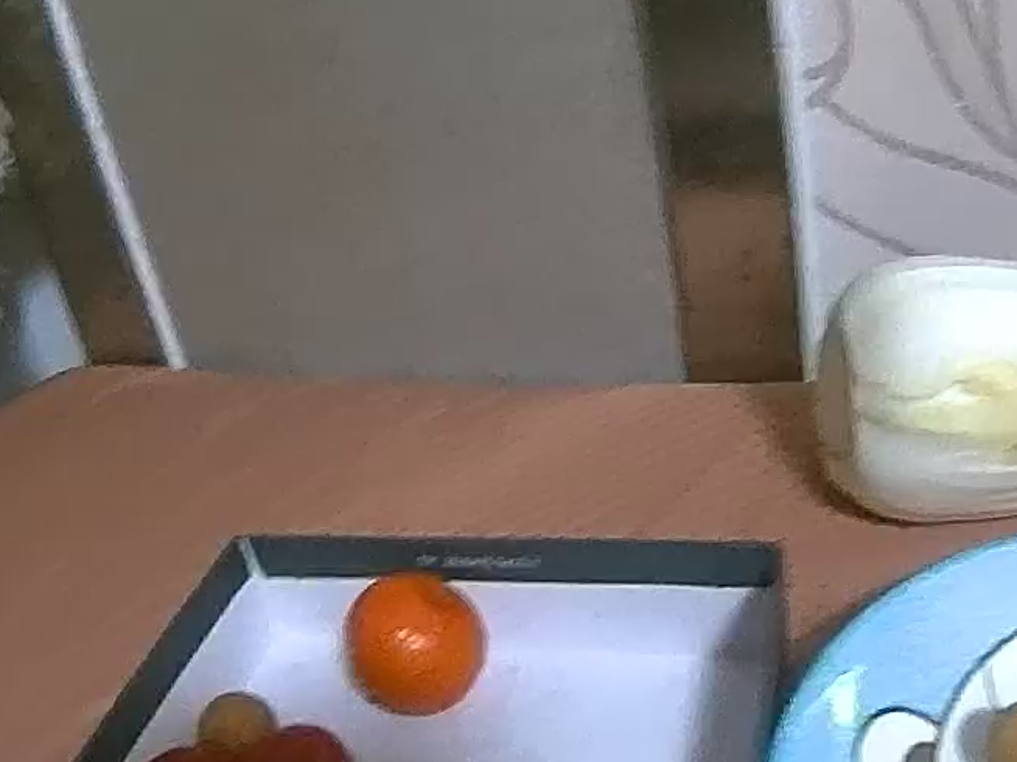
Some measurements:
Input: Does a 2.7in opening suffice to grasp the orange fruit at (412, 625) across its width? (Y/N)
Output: Y
